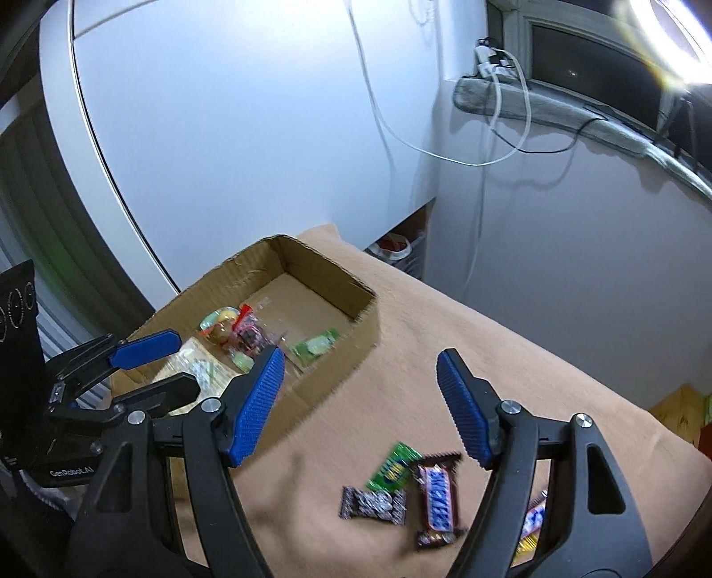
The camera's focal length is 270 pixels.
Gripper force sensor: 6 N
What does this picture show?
A robot gripper with blue pads reaches over a tan-covered table with wrapped sweets on it, beside an open cardboard box holding more packets.

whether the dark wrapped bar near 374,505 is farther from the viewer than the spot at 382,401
No.

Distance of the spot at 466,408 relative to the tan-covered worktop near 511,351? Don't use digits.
Twenty centimetres.

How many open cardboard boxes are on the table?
There is one open cardboard box.

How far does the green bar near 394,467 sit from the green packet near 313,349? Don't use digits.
Thirteen centimetres.

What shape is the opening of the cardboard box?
The opening of the box is rectangular.

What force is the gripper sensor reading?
The gripper force sensor reads 6 N.

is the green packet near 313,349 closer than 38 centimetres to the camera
Yes.

